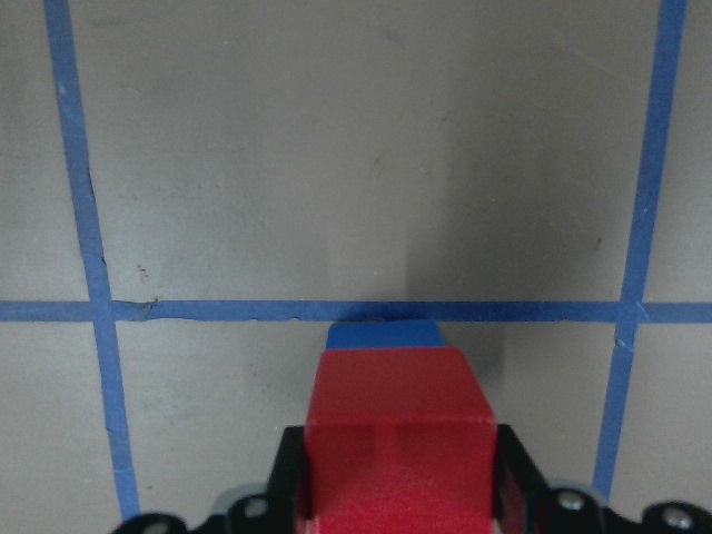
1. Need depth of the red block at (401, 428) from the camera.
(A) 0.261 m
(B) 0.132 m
B
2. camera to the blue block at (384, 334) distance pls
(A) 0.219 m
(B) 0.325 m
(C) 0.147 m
A
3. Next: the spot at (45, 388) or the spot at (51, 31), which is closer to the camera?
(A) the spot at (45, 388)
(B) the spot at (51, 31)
B
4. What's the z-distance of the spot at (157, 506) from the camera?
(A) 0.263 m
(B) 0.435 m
A
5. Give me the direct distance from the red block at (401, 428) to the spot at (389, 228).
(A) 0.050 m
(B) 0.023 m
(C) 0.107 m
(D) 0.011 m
C
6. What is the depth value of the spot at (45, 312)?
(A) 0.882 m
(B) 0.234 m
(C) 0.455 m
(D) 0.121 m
B
